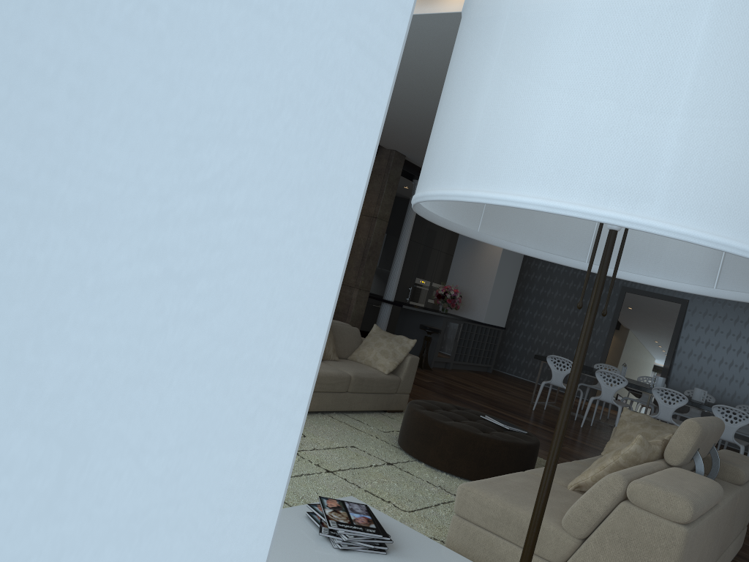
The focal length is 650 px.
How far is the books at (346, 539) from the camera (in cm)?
264.1
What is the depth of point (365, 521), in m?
2.643
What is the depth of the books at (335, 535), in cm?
264.1
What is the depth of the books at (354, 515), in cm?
264.0
